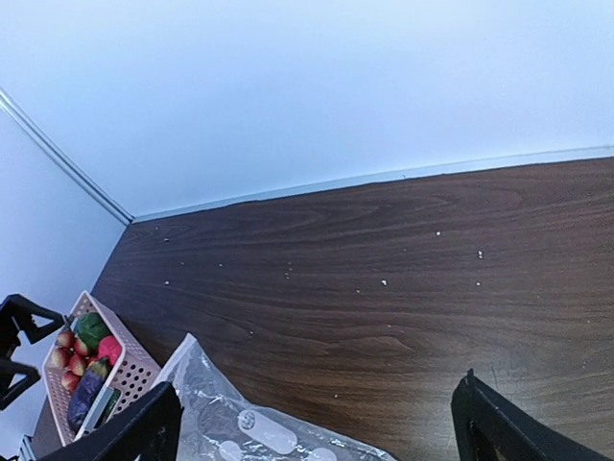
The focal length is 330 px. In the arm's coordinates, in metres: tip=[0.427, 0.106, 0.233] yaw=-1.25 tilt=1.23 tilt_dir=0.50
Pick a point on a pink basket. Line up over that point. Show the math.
Pink basket: pixel (132, 375)
Going straight down, the gripper lands at: (428, 444)
Offset right in the picture ≈ -0.370 m
Offset up in the picture ≈ 0.094 m
Picture right, in the arm's axes = (cos(yaw), sin(yaw)) = (cos(-1.25), sin(-1.25)) = (0.315, -0.949)
Picture up, in the arm's axes = (-sin(yaw), cos(yaw)) = (0.949, 0.315)
Move = offset right × picture right + offset up × picture up = -0.370 × (0.315, -0.949) + 0.094 × (0.949, 0.315) = (-0.027, 0.381) m
New position = tip + move = (0.427, 0.106) + (-0.027, 0.381) = (0.400, 0.487) m
Distance to move = √((-0.027)² + 0.381²) = 0.382 m
Lined up before the move (within 0.02 m)? 0.382 ≥ 0.02, so no
